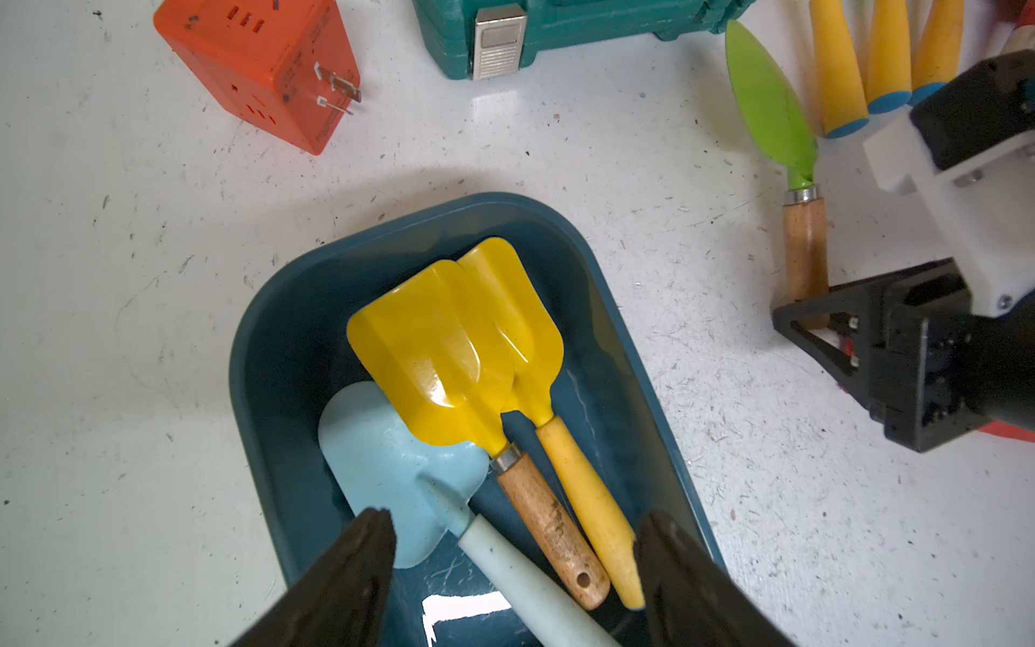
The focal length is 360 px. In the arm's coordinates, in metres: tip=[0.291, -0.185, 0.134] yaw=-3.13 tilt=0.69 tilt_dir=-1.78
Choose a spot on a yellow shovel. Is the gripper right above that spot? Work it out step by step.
Yellow shovel: pixel (426, 340)
Going straight down, the gripper lands at: (481, 459)
Gap right in the picture ≈ -0.031 m
Gap up in the picture ≈ 0.059 m
Picture right, in the arm's axes = (cos(yaw), sin(yaw)) = (cos(-3.13), sin(-3.13)) = (-1.000, -0.012)
Picture up, in the arm's axes = (-sin(yaw), cos(yaw)) = (0.012, -1.000)
Move = gap right × picture right + gap up × picture up = -0.031 × (-1.000, -0.012) + 0.059 × (0.012, -1.000) = (0.032, -0.059) m
Goal = tip + move = (0.291, -0.185) + (0.032, -0.059) = (0.323, -0.244) m
Distance to move = √(0.032² + (-0.059)²) = 0.067 m
Lined up (within 0.02 m)? 0.067 ≥ 0.02, so no
